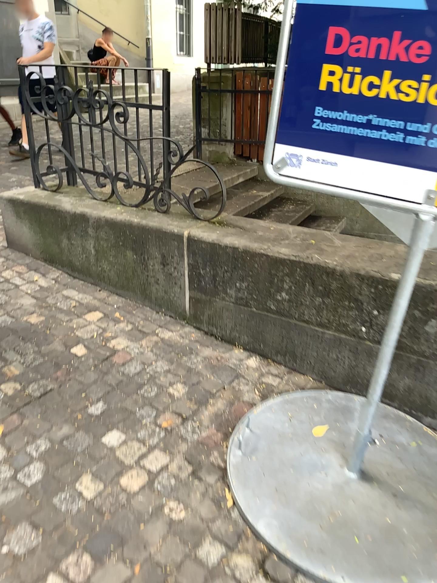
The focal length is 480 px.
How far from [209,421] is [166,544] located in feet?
1.96

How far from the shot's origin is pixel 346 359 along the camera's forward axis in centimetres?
227

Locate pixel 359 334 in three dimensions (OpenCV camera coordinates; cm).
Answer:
(64, 22, 219)

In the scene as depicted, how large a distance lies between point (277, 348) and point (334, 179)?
115 centimetres

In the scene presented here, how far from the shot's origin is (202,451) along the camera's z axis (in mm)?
1905

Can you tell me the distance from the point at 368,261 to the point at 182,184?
8.77 feet

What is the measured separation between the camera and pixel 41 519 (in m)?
1.58

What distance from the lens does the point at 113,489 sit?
171 cm

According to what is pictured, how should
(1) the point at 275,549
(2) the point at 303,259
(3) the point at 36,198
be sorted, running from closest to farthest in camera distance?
1. (1) the point at 275,549
2. (2) the point at 303,259
3. (3) the point at 36,198

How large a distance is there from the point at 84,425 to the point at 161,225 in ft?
3.78

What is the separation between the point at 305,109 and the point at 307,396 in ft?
4.21

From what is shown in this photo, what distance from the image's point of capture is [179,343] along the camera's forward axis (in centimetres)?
258

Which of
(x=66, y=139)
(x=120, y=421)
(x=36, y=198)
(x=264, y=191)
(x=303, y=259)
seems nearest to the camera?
(x=120, y=421)

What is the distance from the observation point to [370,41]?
133cm

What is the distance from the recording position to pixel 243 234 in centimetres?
250

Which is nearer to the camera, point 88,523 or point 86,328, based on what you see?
point 88,523

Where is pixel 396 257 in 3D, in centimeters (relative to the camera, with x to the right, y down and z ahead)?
(79, -12, 215)

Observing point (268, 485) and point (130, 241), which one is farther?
point (130, 241)

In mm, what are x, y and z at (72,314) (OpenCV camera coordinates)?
(-821, 165, 2748)

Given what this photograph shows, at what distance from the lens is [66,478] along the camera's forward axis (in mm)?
1730

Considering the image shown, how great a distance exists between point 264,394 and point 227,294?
56 centimetres

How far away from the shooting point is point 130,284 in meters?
2.91

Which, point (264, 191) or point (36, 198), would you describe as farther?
point (264, 191)
